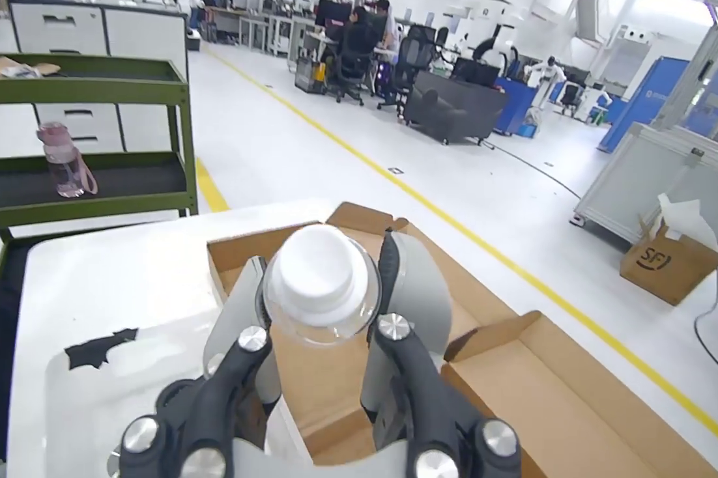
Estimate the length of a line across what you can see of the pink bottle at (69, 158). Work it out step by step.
True span ≈ 8.8 cm
Edges: (49, 165), (81, 154)
Span in pixels = √((81 - 49)² + (165 - 154)²) = 34 px
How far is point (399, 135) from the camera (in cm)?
322.7
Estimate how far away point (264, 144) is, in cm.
240.9
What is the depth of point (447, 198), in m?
2.230
